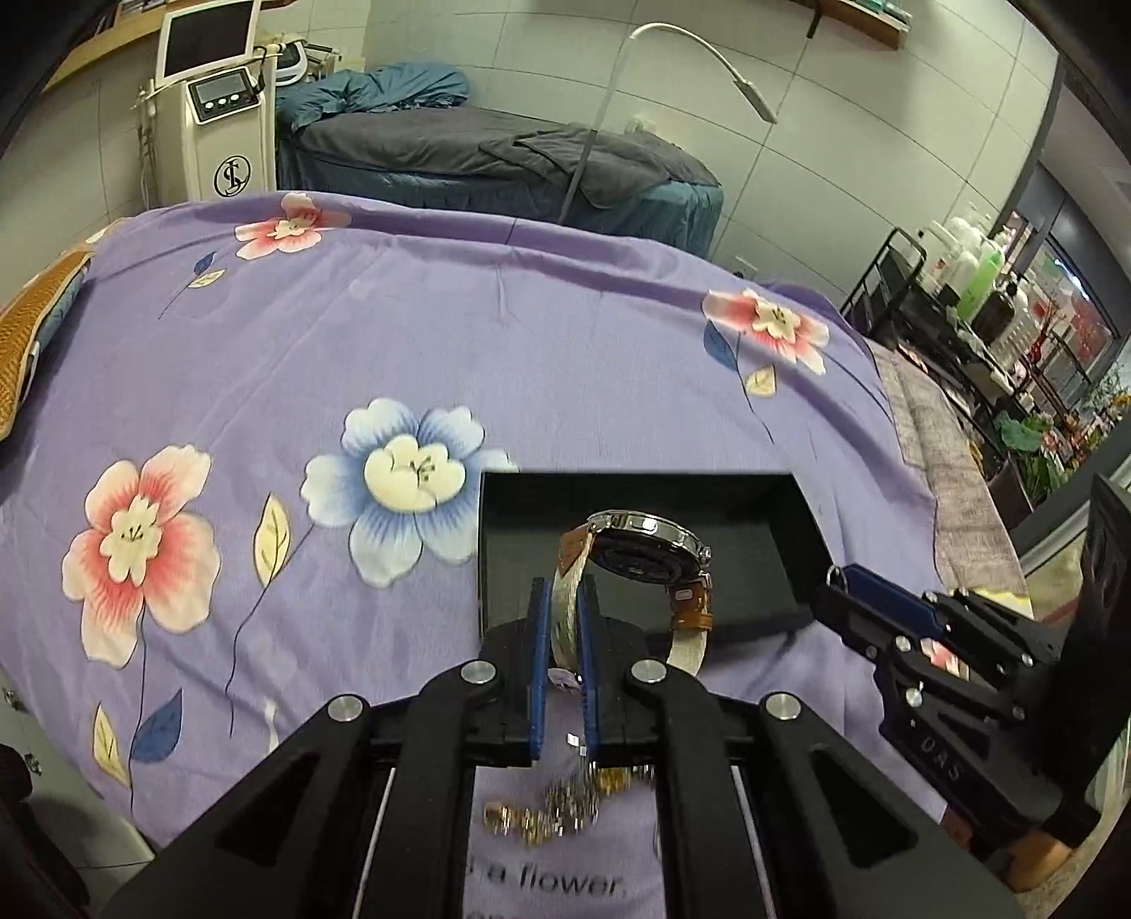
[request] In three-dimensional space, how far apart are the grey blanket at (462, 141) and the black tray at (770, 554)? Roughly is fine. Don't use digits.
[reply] One hundred eight centimetres.
